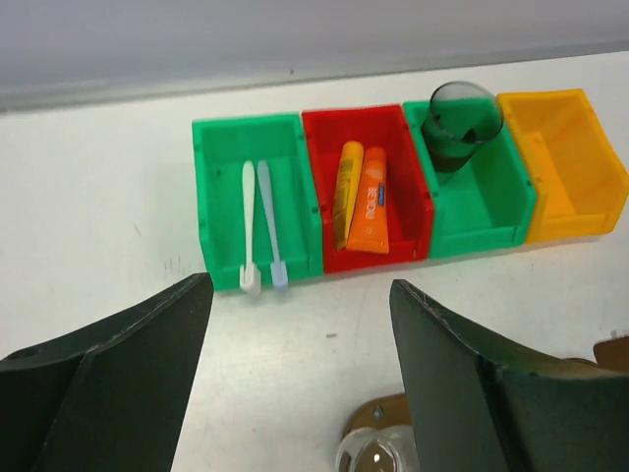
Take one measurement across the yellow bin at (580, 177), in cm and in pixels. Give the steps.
Physical span ≈ 18.2 cm
Opposite edges: (554, 91), (582, 235)
Apparent span = √((582 − 554)² + (235 − 91)²) = 147 px
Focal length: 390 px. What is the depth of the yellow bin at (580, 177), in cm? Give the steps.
Depth = focal length × physical span / apparent span = 390 × 18.2 / 147 = 48.3 cm
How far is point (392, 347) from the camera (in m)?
0.43
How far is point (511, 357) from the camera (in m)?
0.07
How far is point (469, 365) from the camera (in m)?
0.07
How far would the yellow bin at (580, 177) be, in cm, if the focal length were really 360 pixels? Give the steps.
Depth = focal length × physical span / apparent span = 360 × 18.2 / 147 = 44.6 cm
